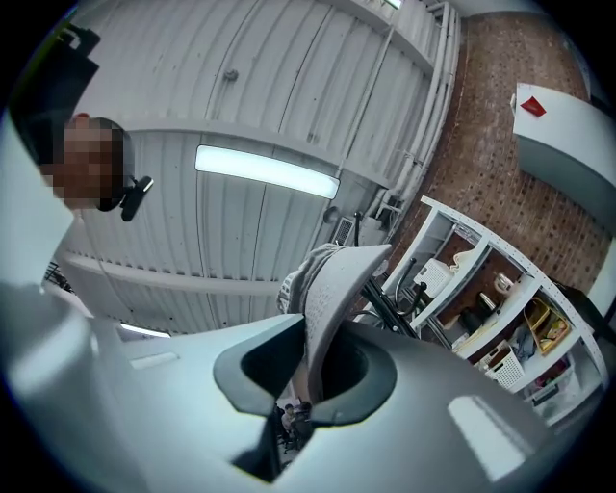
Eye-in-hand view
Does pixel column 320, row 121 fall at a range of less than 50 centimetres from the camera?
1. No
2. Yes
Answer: 1
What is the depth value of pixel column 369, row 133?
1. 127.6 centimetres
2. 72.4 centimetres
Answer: 1
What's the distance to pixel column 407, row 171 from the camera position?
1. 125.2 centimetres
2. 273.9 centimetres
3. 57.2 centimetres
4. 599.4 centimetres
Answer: 1
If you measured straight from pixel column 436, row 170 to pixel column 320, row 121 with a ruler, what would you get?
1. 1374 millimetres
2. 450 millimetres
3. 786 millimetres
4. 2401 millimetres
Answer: 1
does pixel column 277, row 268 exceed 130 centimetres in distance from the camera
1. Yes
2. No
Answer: 1
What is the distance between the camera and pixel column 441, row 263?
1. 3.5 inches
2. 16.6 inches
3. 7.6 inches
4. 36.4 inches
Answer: 4
